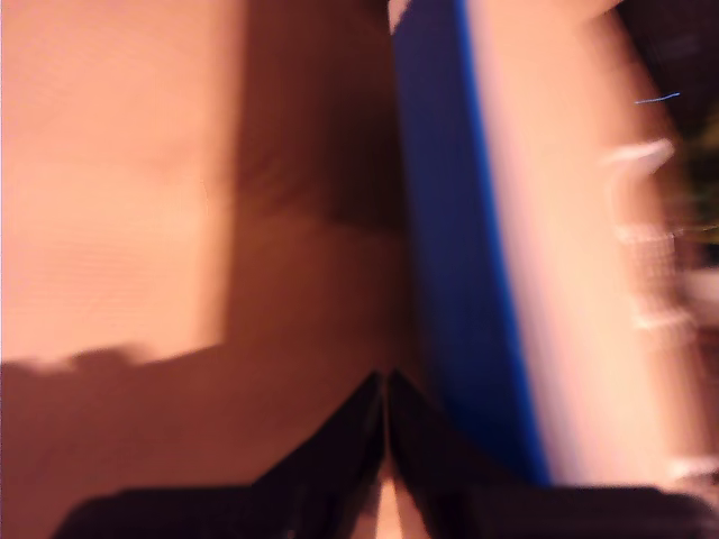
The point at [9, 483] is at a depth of 159 mm.
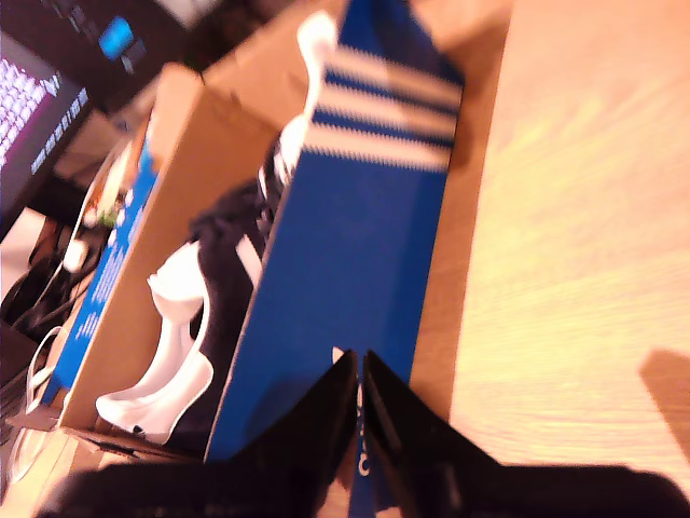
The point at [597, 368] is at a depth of 207 mm.
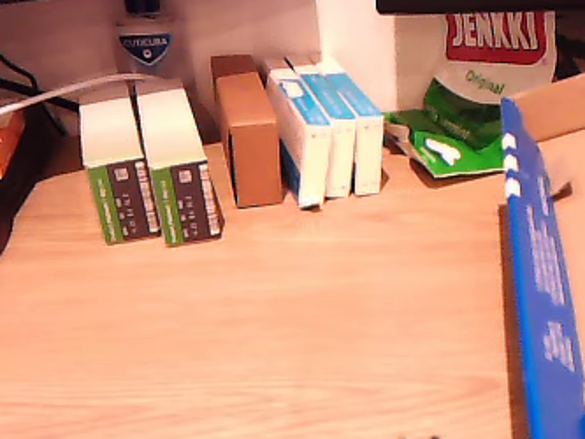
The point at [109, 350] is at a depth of 387 mm.
